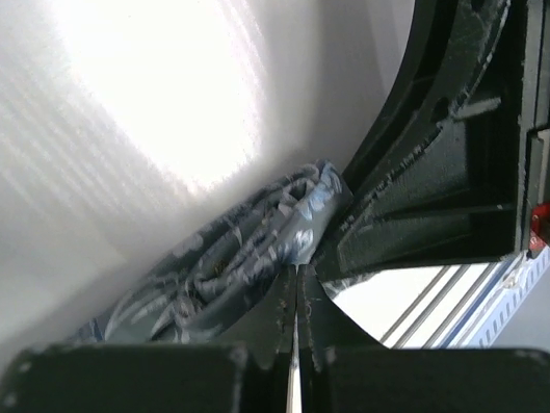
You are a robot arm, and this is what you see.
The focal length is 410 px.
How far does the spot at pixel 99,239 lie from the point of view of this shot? 134 millimeters
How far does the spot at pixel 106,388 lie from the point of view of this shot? 30 millimeters
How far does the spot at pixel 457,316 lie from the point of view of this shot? 296 millimeters
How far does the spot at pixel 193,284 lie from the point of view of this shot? 137 millimeters
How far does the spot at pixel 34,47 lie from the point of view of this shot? 115 millimeters
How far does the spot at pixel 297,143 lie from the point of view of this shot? 172 millimeters
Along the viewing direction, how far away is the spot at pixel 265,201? 153 millimeters
